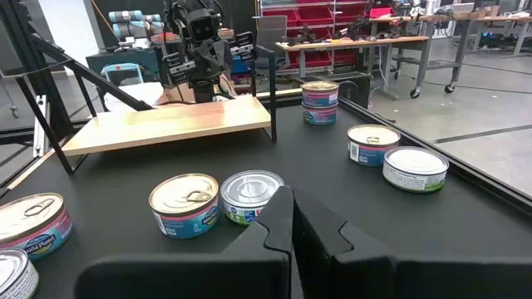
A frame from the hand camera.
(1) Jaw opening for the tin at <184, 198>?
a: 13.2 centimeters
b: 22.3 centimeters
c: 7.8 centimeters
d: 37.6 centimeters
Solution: c
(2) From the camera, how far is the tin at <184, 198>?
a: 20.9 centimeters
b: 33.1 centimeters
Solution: b
